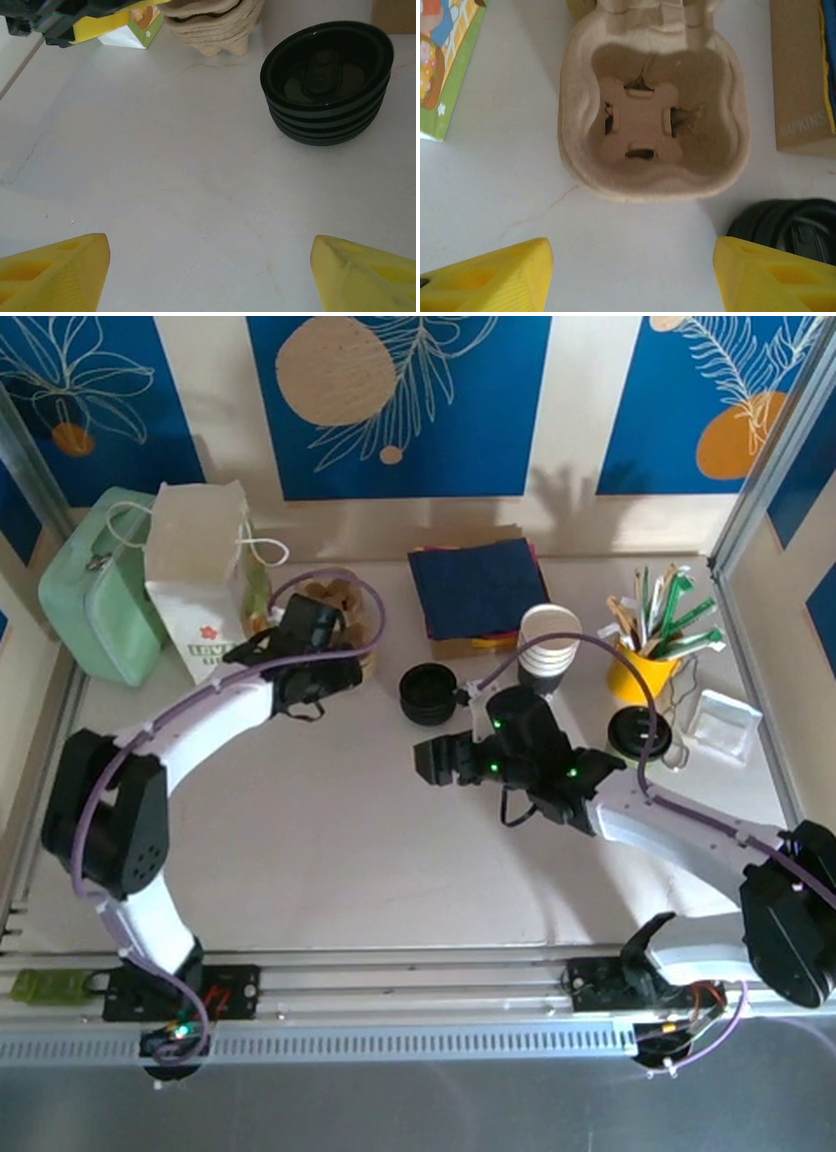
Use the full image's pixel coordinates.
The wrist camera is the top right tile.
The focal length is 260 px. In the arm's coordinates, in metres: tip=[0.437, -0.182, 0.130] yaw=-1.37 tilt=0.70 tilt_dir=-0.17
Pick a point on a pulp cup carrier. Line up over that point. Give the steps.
Pulp cup carrier: pixel (654, 124)
Spot straight below the gripper: (591, 228)
Gap right in the image ≈ 0.036 m
Gap up in the image ≈ 0.071 m
Image right, in the arm's axes = (cos(yaw), sin(yaw)) = (cos(-1.37), sin(-1.37)) = (0.199, -0.980)
Image up, in the arm's axes = (-sin(yaw), cos(yaw)) = (0.980, 0.199)
Move = gap right * image right + gap up * image up = 0.036 * (0.199, -0.980) + 0.071 * (0.980, 0.199) = (0.077, -0.021) m
Goal = tip + move = (0.437, -0.182) + (0.077, -0.021) = (0.514, -0.203) m
Distance to move = sqrt(0.077^2 + (-0.021)^2) = 0.080 m
Lined up before the move (within 0.02 m)? 0.080 >= 0.02, so no
